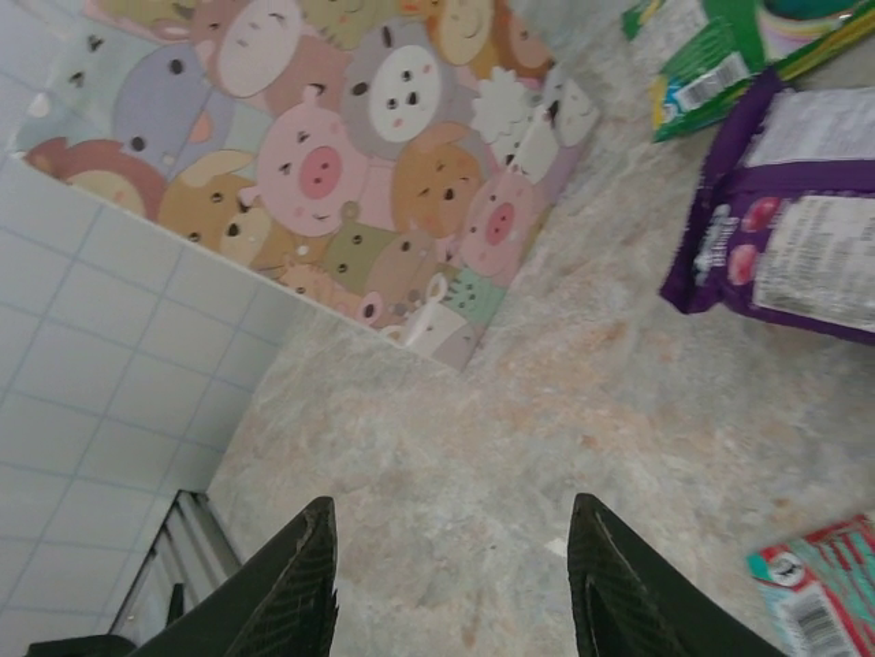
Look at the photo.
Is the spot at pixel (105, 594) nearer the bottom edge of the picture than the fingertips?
Yes.

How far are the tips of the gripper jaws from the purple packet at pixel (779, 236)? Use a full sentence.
The Euclidean distance from the gripper fingertips to the purple packet at pixel (779, 236) is 192 mm.

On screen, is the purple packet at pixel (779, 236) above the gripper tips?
Yes.

